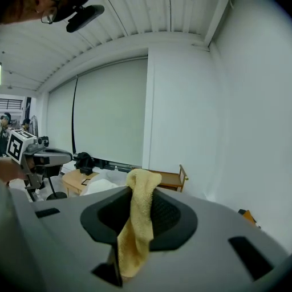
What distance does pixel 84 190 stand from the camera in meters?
0.743

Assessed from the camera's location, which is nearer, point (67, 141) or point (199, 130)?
point (199, 130)

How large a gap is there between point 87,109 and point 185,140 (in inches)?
74.19

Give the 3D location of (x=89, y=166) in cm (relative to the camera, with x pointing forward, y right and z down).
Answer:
(151.6, -113.6, 42.3)

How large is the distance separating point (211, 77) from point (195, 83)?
11.40 inches

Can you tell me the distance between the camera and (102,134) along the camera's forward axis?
1460 mm

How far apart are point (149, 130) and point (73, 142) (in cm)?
188.0

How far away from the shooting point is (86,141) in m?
1.584

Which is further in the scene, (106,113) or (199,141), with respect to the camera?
(106,113)

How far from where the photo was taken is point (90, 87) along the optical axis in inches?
53.58

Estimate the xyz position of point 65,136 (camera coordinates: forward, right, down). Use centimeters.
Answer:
(171.3, -205.3, -23.4)

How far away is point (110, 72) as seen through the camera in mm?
1235

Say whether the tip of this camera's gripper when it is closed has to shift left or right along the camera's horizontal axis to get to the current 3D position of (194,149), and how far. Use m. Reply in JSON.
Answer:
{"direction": "right", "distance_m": 0.657}

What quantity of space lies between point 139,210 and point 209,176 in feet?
4.581

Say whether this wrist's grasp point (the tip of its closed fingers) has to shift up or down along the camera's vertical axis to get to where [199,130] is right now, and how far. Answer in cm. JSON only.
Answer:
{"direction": "up", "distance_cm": 24.7}

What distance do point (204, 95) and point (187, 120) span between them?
1.410 ft

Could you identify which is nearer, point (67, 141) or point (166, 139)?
point (166, 139)

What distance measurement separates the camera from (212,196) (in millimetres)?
960

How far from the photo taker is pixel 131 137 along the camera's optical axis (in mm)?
1348

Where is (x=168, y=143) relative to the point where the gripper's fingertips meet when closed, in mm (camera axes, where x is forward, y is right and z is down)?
(1037, 315, -85)

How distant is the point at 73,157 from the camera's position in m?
1.757

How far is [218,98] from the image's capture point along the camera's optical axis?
0.873 meters

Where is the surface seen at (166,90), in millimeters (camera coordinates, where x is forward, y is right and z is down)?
(1026, 276, -739)

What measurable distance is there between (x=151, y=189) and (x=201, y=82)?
142.3 centimetres

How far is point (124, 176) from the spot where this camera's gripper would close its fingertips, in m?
0.687
